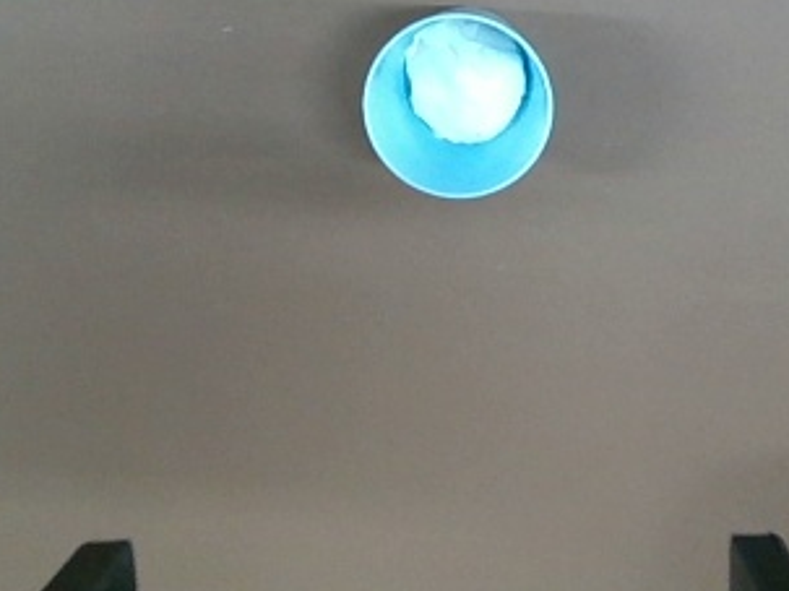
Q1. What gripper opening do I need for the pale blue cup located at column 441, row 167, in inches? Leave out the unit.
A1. 3.3

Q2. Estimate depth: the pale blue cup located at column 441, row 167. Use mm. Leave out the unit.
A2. 465

